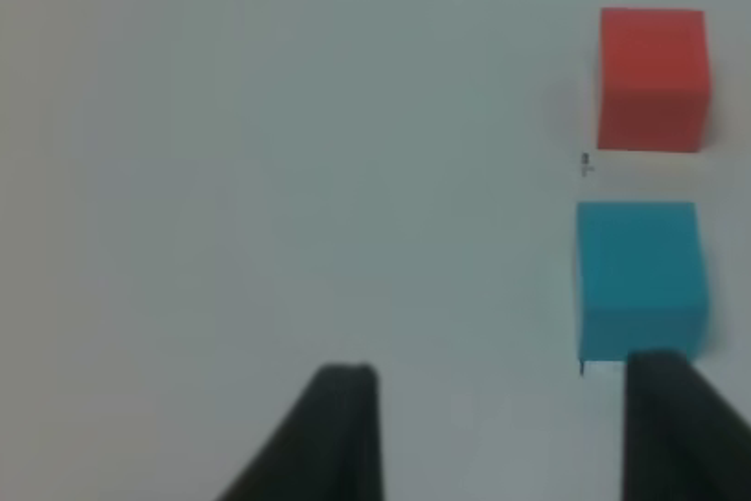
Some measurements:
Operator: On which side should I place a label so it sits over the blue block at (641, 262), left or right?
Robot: Right
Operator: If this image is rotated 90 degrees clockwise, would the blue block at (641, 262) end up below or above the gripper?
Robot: Below
